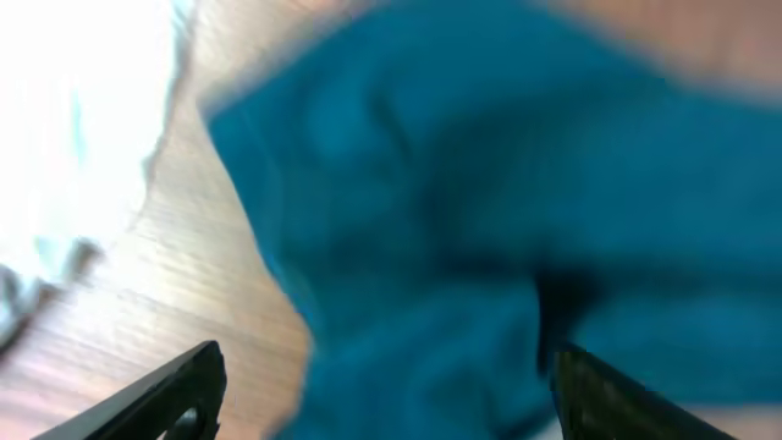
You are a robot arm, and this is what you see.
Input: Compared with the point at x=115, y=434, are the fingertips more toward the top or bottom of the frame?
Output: top
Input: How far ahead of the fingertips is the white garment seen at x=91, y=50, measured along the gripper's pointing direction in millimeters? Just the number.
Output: 84
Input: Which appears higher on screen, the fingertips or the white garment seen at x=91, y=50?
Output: the white garment seen at x=91, y=50
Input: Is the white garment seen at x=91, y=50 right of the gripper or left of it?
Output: left
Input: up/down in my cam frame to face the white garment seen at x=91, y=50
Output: up
